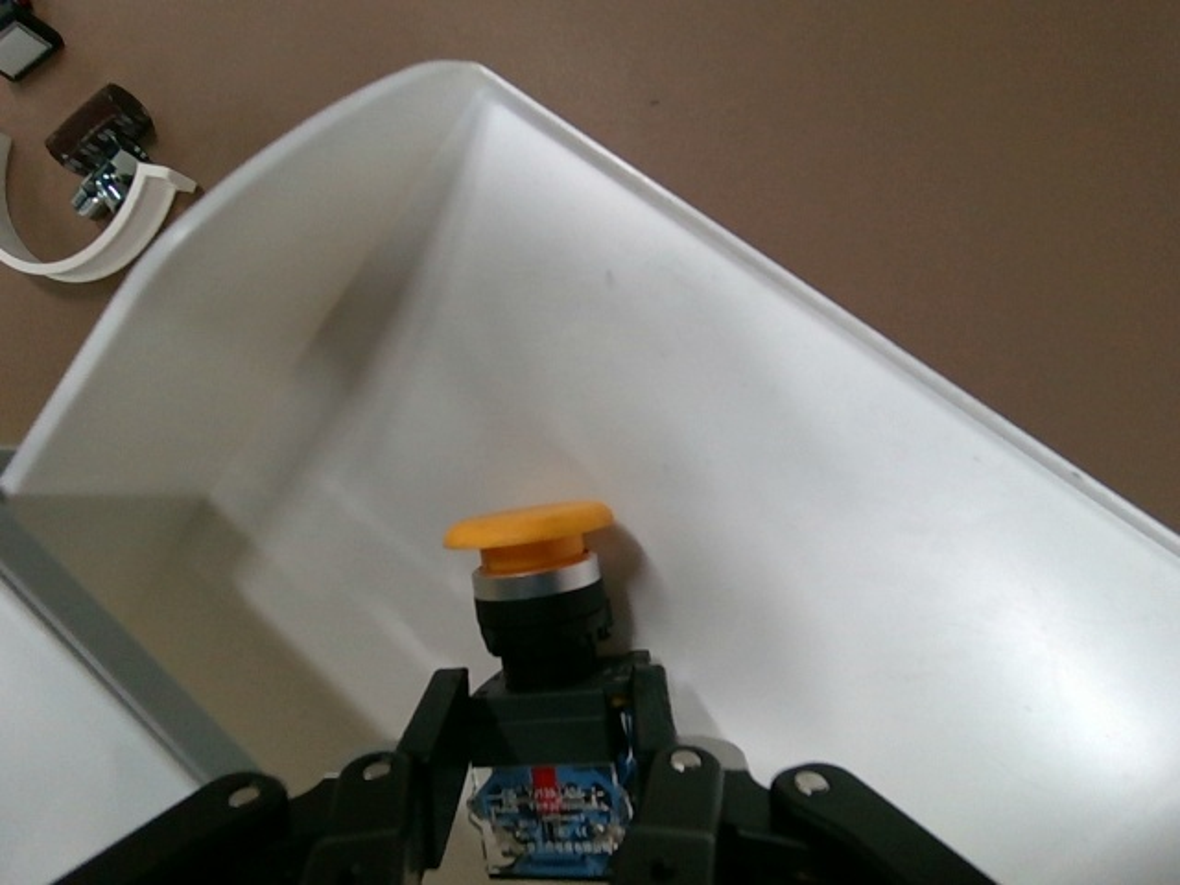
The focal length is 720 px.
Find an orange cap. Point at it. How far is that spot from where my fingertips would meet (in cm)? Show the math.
Where the fingertips would meet: pixel (547, 705), depth ≈ 16.4 cm
Orange cap: pixel (530, 539), depth ≈ 14.6 cm
Forward = object depth − fingertip depth = 14.6 − 16.4 = -1.8 cm
Right of the fingertips ≈ -0.2 cm
Down from the fingertips ≈ -4.1 cm
Straight-line distance = √(forward² + right² + down²) = √((-1.8)² + (-0.2)² + (-4.1)²) = 4.5 cm
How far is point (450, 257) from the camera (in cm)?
19.0
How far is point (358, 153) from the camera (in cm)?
16.6
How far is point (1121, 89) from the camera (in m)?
0.339
